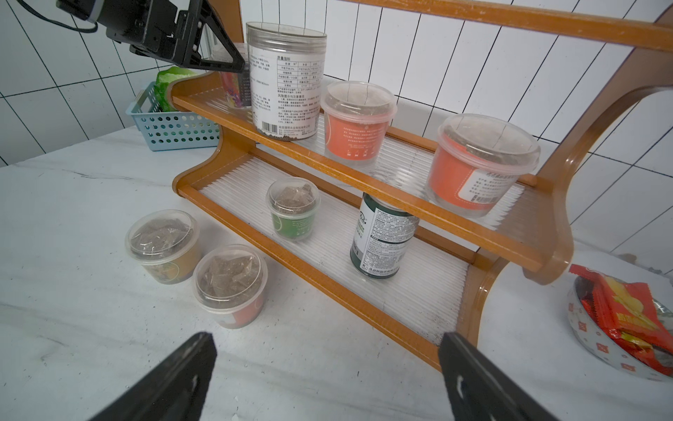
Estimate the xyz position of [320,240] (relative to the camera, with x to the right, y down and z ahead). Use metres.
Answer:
(-0.013, 0.045, 0.386)

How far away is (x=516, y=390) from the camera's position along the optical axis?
0.067m

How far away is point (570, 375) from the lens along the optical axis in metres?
0.277

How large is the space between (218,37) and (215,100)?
0.104 m

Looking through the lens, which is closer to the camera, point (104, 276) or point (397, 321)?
point (397, 321)

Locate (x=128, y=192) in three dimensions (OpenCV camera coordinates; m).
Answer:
(-0.369, -0.031, 0.434)

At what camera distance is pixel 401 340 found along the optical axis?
0.277m

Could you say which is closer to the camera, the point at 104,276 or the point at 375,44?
the point at 104,276

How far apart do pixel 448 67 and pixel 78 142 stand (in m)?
0.852

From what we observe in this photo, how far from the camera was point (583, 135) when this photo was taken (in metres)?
0.210

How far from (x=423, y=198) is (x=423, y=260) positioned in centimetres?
17.3

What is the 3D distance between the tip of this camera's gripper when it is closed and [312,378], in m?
0.198

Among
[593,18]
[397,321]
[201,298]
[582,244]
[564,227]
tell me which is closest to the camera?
[593,18]

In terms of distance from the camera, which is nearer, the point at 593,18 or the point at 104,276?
the point at 593,18

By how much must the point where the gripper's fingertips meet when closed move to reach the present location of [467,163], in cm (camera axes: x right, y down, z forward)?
(11.2, -8.6, 9.6)

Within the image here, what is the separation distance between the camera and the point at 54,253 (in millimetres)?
332

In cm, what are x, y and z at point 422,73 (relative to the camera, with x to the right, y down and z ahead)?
(19.3, -26.2, 48.1)

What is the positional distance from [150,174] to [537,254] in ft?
2.010

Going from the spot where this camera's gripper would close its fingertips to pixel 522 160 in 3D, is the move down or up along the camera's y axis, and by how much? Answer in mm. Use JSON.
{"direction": "up", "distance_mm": 86}

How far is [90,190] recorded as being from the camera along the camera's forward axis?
0.429 metres

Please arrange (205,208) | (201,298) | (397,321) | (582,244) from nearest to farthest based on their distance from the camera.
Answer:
(201,298) → (397,321) → (205,208) → (582,244)

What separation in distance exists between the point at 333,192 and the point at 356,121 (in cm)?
24.8

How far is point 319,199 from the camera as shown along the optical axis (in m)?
0.345

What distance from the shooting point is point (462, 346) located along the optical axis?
8.4 cm

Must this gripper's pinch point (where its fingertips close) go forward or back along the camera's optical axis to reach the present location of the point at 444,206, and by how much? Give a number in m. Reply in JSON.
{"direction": "forward", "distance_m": 0.131}

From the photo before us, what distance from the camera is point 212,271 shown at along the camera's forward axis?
0.887ft

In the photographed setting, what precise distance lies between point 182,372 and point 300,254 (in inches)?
11.25
